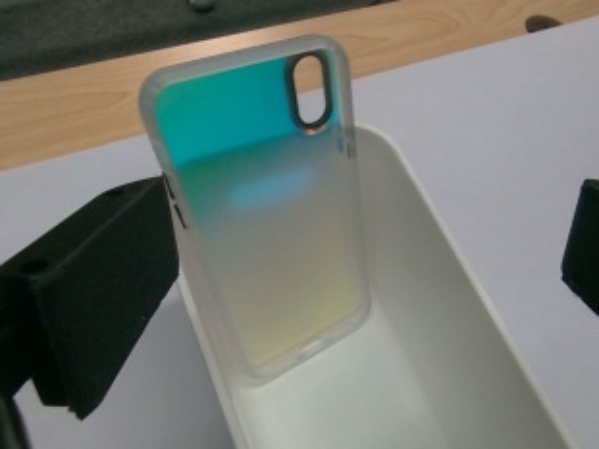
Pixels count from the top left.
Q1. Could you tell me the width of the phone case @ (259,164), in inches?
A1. 3.0

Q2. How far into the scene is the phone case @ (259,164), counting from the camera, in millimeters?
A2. 164

